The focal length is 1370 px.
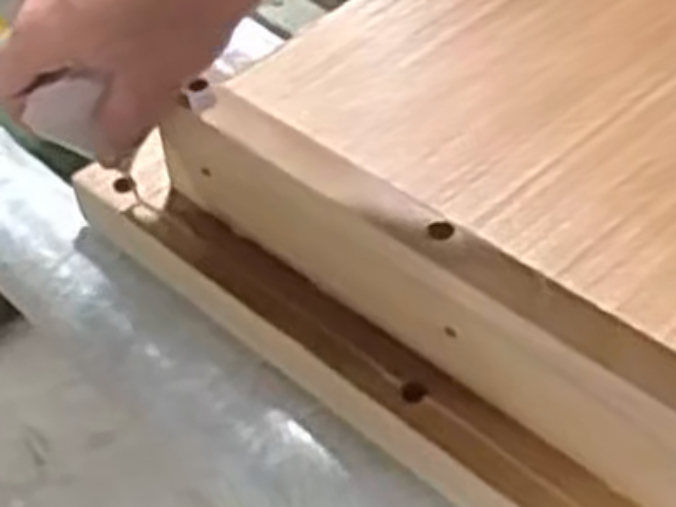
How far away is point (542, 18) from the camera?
669 mm

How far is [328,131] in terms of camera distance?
625 mm

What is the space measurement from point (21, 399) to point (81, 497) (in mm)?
155

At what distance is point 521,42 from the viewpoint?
655 millimetres

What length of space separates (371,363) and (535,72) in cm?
19.0

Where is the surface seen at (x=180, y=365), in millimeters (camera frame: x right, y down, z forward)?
(-65, 46, 563)

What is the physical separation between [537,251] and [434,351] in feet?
0.244

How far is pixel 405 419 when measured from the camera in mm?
499

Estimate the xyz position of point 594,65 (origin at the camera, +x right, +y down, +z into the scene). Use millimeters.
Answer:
(115, -86, 639)

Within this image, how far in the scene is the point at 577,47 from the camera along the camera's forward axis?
0.649 metres

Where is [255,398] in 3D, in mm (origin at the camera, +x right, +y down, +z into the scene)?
(-33, 57, 544)

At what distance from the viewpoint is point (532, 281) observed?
46.5cm

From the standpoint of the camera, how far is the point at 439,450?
49.0 centimetres

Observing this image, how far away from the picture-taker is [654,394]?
431 mm

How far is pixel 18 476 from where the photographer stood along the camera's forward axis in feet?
4.746
